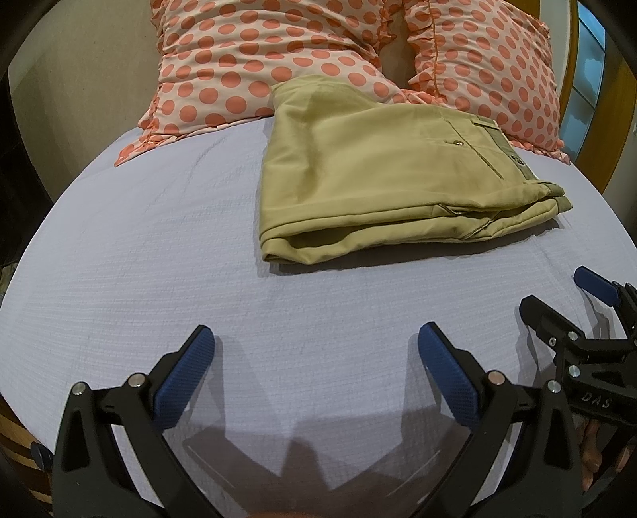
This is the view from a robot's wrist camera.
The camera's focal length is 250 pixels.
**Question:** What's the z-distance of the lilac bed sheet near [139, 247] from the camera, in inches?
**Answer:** 6.0 in.

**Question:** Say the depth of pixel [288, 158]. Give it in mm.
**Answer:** 169 mm.

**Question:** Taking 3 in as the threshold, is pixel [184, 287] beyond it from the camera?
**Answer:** Yes.

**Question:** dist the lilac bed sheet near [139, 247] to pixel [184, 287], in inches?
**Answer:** 2.5 in.

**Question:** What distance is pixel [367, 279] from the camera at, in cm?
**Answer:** 13.6 cm.

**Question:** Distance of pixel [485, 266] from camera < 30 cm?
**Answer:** Yes.

